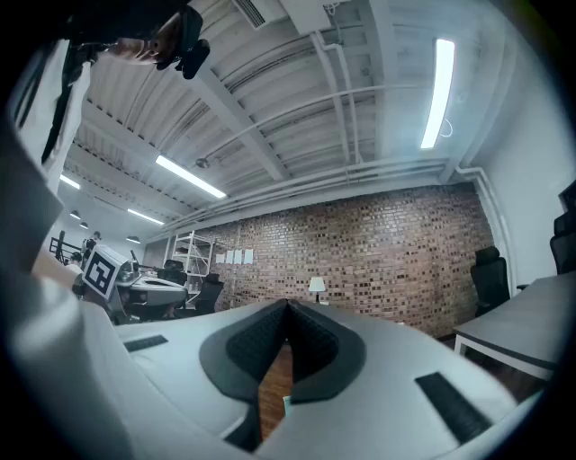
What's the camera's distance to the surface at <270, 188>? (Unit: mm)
2139 mm.
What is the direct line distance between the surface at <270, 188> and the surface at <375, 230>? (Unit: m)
1.727 m.
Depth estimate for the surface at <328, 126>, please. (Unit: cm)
145.6 cm.
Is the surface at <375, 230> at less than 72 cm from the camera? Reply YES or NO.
NO.
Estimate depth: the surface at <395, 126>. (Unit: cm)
105.3 cm.
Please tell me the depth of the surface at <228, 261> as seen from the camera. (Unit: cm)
268.0 cm.
